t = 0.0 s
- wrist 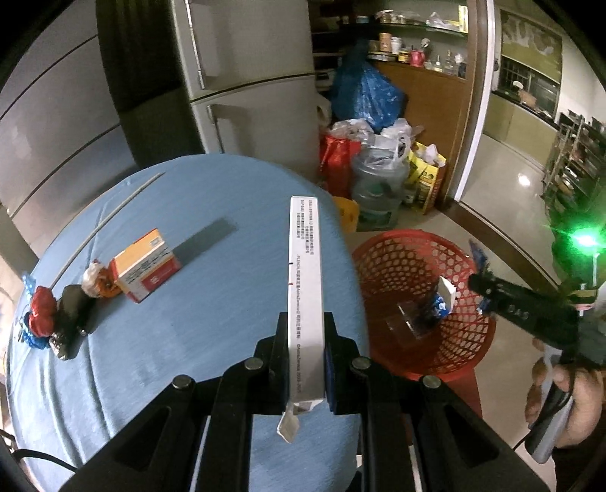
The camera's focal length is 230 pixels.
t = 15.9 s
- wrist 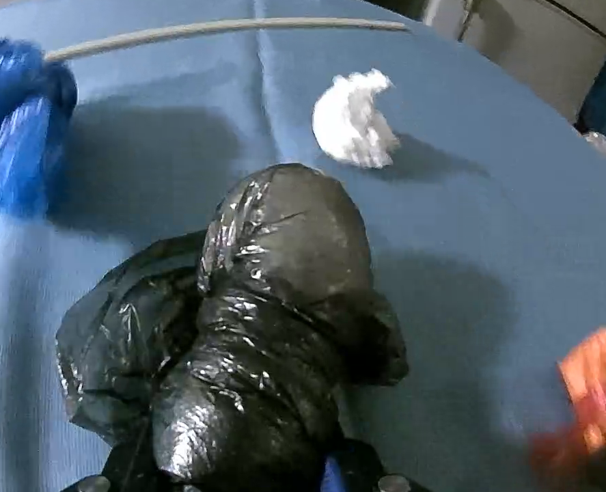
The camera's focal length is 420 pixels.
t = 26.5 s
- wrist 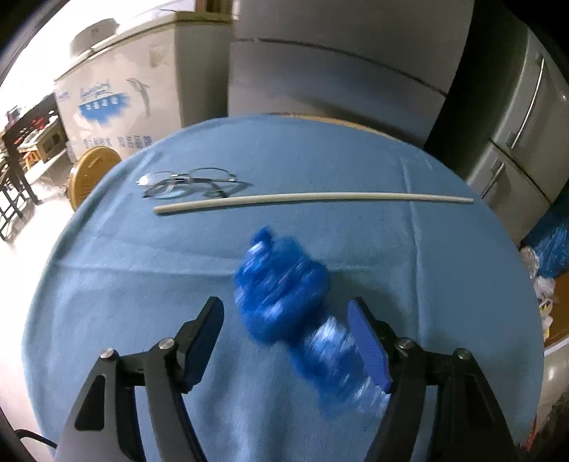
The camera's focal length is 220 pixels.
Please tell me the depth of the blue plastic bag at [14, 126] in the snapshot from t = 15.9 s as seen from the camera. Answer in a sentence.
Judging by eye, the blue plastic bag at [14, 126] in the snapshot from t = 15.9 s is 0.121 m from the camera.
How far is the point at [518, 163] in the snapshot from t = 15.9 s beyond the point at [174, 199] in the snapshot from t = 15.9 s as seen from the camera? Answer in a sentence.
The depth of the point at [518, 163] in the snapshot from t = 15.9 s minus the depth of the point at [174, 199] in the snapshot from t = 15.9 s comes out to 0.116 m.
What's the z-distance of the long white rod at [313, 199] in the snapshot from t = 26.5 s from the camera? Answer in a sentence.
From where the picture was taken, the long white rod at [313, 199] in the snapshot from t = 26.5 s is about 0.256 m away.
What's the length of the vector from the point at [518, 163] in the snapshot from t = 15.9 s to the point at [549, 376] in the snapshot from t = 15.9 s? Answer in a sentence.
The vector from the point at [518, 163] in the snapshot from t = 15.9 s to the point at [549, 376] in the snapshot from t = 15.9 s has a length of 0.191 m.
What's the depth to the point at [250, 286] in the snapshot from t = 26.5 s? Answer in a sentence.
The camera sees the point at [250, 286] in the snapshot from t = 26.5 s at a depth of 0.130 m.
